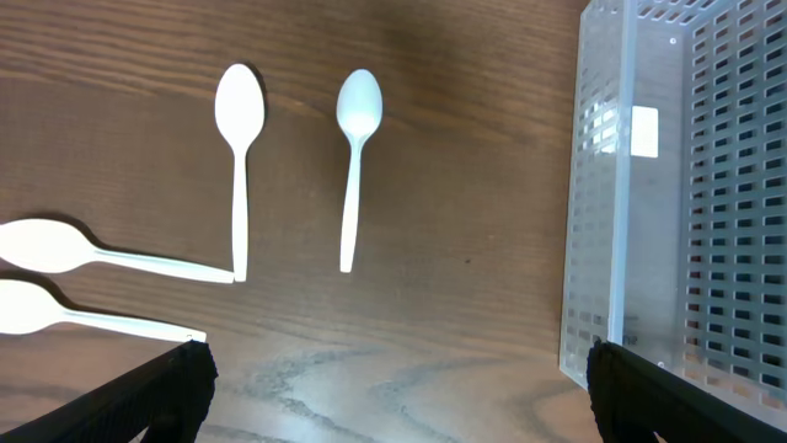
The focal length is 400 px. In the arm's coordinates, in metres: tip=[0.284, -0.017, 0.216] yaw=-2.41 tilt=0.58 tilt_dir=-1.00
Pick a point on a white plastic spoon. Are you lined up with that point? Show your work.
White plastic spoon: at (31, 309)
Where the gripper would land: (364, 295)
Error right in the picture ≈ -0.244 m
Error up in the picture ≈ -0.012 m
Picture right, in the arm's axes = (cos(yaw), sin(yaw)) = (cos(-2.41), sin(-2.41)) = (-0.744, -0.668)
Picture up, in the arm's axes = (-sin(yaw), cos(yaw)) = (0.668, -0.744)
Move = error right × picture right + error up × picture up = -0.244 × (-0.744, -0.668) + (-0.012) × (0.668, -0.744) = (0.174, 0.172) m
Target = tip + move = (0.284, -0.017) + (0.174, 0.172) = (0.458, 0.155) m
Distance to move = √(0.174² + 0.172²) = 0.245 m
Lined up (within 0.02 m)? 0.245 ≥ 0.02, so no
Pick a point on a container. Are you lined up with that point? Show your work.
Container: at (676, 293)
Where the gripper would land: (364, 295)
Error right in the picture ≈ 0.270 m
Error up in the picture ≈ 0.002 m
Picture right, in the arm's axes = (cos(yaw), sin(yaw)) = (cos(-2.41), sin(-2.41)) = (-0.744, -0.668)
Picture up, in the arm's axes = (-sin(yaw), cos(yaw)) = (0.668, -0.744)
Move = error right × picture right + error up × picture up = 0.270 × (-0.744, -0.668) + 0.002 × (0.668, -0.744) = (-0.200, -0.182) m
Target = tip + move = (0.284, -0.017) + (-0.200, -0.182) = (0.084, -0.199) m
Distance to move = √((-0.200)² + (-0.182)²) = 0.270 m
Lined up (within 0.02 m)? 0.270 ≥ 0.02, so no
